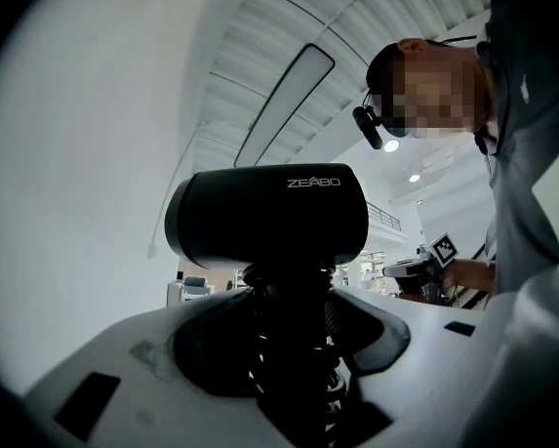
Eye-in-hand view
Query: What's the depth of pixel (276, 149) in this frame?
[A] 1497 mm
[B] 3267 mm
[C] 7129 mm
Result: A
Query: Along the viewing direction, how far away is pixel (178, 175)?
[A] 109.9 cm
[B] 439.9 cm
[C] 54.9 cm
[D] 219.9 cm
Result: A
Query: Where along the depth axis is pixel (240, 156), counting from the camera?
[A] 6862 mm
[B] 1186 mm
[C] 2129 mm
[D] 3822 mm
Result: B
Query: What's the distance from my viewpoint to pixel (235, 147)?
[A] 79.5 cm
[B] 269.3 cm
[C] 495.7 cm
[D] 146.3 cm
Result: D
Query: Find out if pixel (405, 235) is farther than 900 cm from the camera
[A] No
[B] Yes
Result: A
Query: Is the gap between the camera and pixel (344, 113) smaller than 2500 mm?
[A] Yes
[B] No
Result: A
